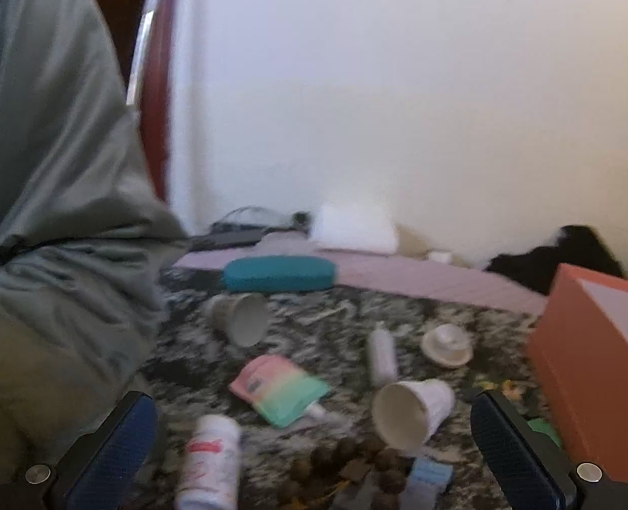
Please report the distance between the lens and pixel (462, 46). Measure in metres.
0.561

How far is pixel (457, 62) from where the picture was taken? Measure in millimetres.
576

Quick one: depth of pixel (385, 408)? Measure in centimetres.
26.9

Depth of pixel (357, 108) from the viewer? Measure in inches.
26.4

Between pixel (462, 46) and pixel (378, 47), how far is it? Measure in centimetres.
18.0

